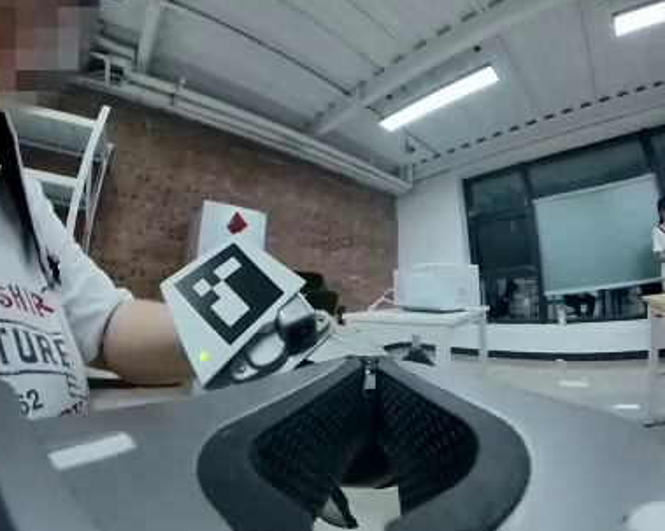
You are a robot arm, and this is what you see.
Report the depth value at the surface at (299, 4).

About 1.4 metres

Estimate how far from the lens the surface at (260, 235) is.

About 2.2 metres

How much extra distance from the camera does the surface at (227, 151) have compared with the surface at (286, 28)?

About 1.0 metres

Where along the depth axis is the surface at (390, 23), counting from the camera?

About 1.5 metres

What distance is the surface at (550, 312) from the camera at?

About 2.7 metres

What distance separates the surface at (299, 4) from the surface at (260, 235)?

About 1.8 metres

